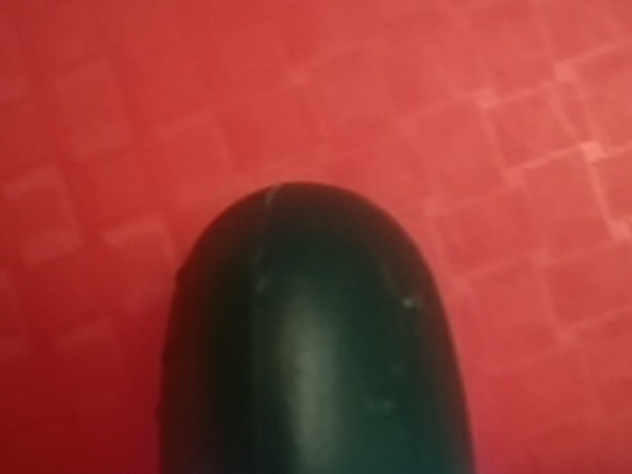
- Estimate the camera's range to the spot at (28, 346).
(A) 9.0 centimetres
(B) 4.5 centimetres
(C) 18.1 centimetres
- A
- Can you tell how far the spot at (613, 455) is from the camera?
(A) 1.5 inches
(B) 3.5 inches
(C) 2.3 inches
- B
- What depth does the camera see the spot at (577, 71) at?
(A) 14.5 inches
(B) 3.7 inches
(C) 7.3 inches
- B
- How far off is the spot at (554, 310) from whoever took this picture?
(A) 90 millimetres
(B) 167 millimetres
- A
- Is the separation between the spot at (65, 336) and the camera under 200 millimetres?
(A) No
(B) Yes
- B
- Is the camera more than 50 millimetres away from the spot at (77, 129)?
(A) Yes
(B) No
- A
